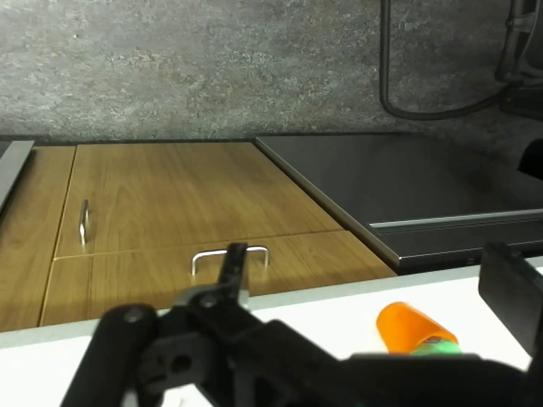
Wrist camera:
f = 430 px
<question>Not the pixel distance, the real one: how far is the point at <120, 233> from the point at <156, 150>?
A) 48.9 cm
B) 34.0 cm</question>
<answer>A) 48.9 cm</answer>
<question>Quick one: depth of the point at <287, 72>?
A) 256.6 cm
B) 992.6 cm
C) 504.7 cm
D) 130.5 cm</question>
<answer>D) 130.5 cm</answer>
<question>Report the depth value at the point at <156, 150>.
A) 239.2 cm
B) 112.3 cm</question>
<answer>B) 112.3 cm</answer>
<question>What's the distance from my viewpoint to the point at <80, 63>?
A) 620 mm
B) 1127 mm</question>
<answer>B) 1127 mm</answer>
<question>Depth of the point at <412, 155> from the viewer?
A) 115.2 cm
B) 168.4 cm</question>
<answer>A) 115.2 cm</answer>
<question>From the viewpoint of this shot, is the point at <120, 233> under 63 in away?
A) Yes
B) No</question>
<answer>A) Yes</answer>
